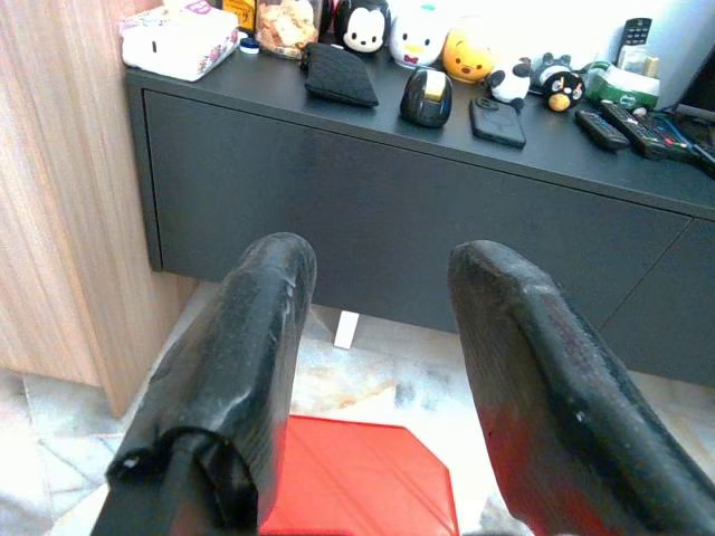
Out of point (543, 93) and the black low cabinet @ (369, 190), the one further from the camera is point (543, 93).
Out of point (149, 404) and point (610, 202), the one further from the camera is point (610, 202).
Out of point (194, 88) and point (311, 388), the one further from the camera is point (311, 388).
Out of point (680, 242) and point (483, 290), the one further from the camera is point (680, 242).
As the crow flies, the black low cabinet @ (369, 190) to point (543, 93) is 45.6 centimetres.
